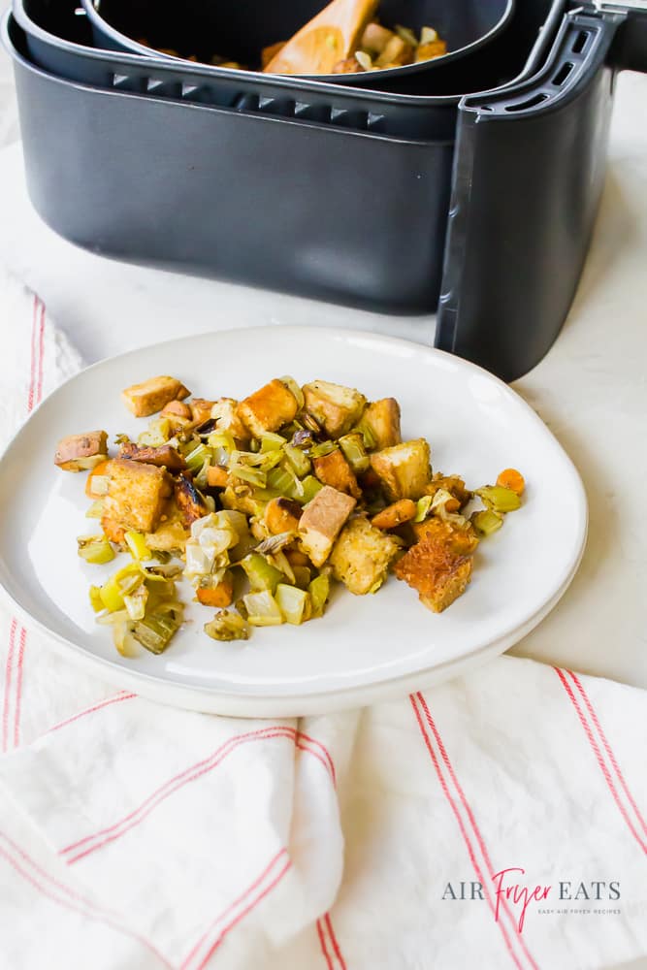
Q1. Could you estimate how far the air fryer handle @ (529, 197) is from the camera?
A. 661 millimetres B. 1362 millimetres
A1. A. 661 millimetres

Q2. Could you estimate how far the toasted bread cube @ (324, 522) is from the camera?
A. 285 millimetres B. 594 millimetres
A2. B. 594 millimetres

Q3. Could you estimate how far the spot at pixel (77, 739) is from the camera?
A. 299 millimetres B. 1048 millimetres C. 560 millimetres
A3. C. 560 millimetres

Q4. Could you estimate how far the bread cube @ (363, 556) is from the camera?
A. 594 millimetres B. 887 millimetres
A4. A. 594 millimetres

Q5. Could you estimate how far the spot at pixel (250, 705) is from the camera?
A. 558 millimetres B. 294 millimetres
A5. A. 558 millimetres

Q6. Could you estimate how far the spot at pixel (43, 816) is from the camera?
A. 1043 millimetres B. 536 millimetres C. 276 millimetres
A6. B. 536 millimetres

